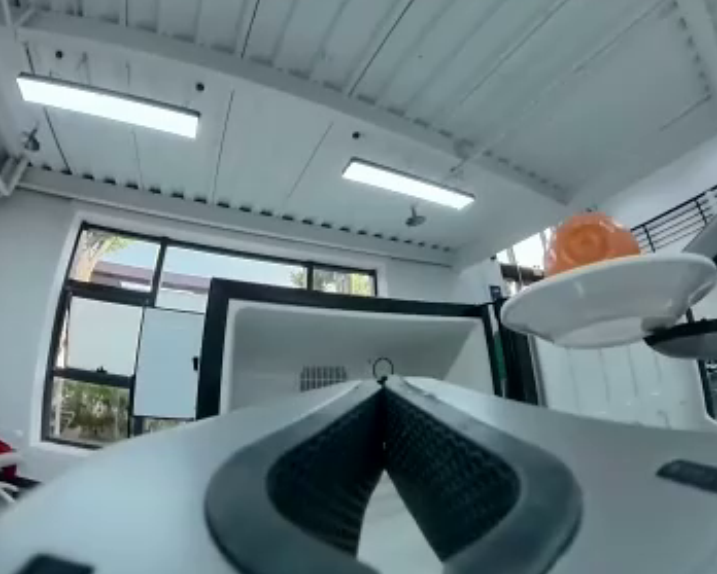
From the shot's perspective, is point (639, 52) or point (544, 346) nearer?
point (544, 346)

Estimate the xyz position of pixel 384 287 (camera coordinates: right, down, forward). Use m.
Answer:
(0.327, 0.005, 3.983)

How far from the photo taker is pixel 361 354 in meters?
0.57

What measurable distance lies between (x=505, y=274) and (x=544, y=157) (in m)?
3.15

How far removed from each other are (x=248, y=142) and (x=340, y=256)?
1896 millimetres

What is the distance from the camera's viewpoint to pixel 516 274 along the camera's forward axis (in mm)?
5364

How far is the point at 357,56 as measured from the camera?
1.51 m

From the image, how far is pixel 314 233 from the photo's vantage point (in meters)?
3.52

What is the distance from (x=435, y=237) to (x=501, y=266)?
1.97 m

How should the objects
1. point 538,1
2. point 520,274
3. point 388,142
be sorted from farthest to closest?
point 520,274 → point 388,142 → point 538,1

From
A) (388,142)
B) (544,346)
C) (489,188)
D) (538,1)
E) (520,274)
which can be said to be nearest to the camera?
(544,346)

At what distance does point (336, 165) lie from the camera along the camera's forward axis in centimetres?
250.8

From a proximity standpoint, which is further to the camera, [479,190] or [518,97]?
[479,190]

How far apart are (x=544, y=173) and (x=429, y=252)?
197.8 cm

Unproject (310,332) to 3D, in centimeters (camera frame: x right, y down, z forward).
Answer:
(-6.4, 6.1, 41.8)

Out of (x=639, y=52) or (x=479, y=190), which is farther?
(x=479, y=190)

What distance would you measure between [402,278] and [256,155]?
2505mm

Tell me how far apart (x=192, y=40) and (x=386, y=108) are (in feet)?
4.30

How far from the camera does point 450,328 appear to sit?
0.47 metres

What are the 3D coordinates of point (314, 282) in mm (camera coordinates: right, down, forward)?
(-528, -43, 3717)

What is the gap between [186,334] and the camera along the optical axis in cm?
261.5

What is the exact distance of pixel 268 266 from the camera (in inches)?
139.44

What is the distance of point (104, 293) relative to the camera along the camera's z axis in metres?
2.71
